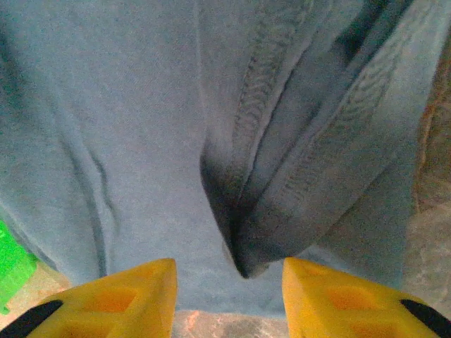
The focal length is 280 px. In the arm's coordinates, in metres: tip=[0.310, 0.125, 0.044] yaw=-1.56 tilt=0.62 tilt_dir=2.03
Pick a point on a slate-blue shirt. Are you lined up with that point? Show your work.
Slate-blue shirt: pixel (141, 105)
Spot straight below the gripper: (252, 236)
Error right in the picture ≈ -0.058 m
Error up in the picture ≈ 0.035 m
Picture right, in the arm's axes = (cos(yaw), sin(yaw)) = (cos(-1.56), sin(-1.56)) = (0.011, -1.000)
Picture up, in the arm's axes = (-sin(yaw), cos(yaw)) = (1.000, 0.011)
Move = error right × picture right + error up × picture up = -0.058 × (0.011, -1.000) + 0.035 × (1.000, 0.011) = (0.034, 0.058) m
Target = tip + move = (0.310, 0.125) + (0.034, 0.058) = (0.344, 0.183) m
Distance to move = √(0.034² + 0.058²) = 0.067 m
Lined up (within 0.02 m)? 0.067 ≥ 0.02, so no
